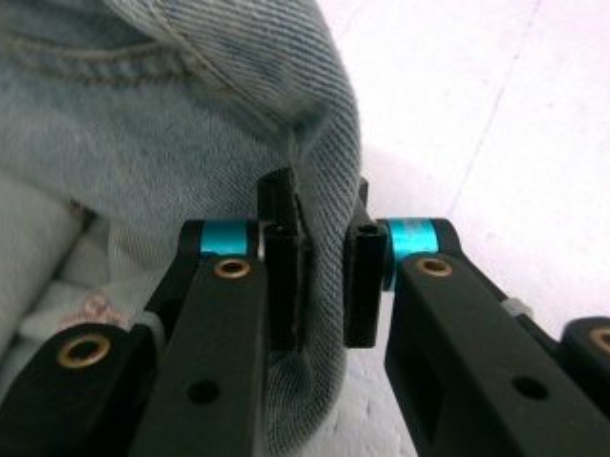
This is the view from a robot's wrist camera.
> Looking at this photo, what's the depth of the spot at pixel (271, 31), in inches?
3.4 inches.
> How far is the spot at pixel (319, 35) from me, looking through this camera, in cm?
8.8 centimeters.
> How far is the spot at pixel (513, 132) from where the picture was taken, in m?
0.162 meters.
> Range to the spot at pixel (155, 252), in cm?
11.8 centimeters.
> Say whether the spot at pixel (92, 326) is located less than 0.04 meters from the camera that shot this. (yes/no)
No.
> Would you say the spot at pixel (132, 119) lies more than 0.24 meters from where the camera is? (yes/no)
No.
